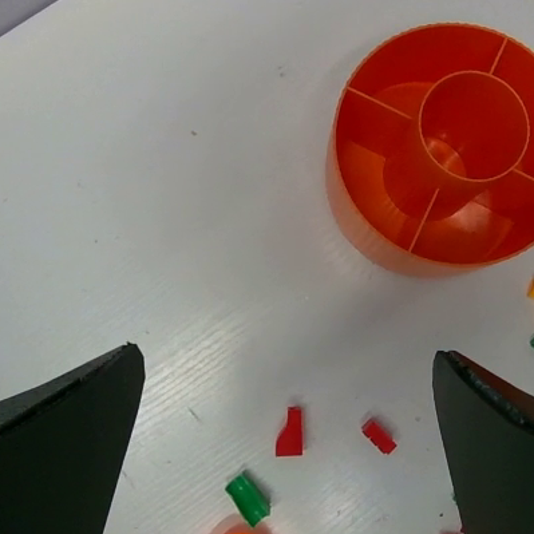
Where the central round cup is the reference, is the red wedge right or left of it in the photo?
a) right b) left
b) left
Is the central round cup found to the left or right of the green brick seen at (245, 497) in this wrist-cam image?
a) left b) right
b) right
